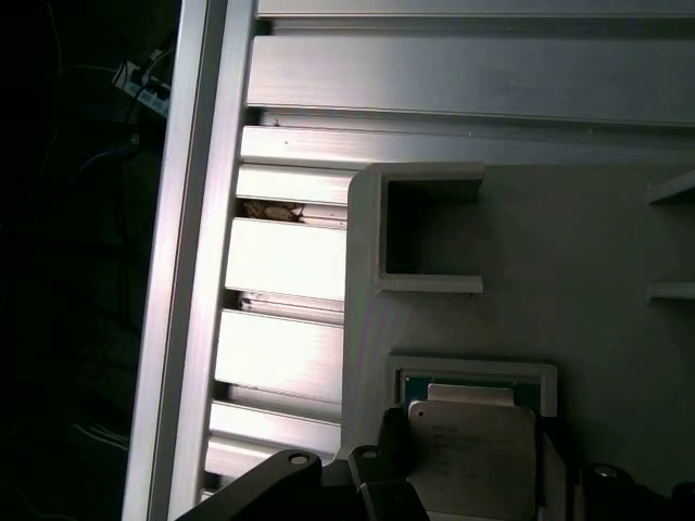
What's the depth of the spot at (x=308, y=182) in this frame (millimeters)? -> 180 mm
Tell me the distance from the viewpoint to the spot at (x=399, y=370). I need it in millimeters. -> 161 mm
farther from camera: the spot at (x=647, y=187) than the spot at (x=479, y=139)? (yes/no) -> No
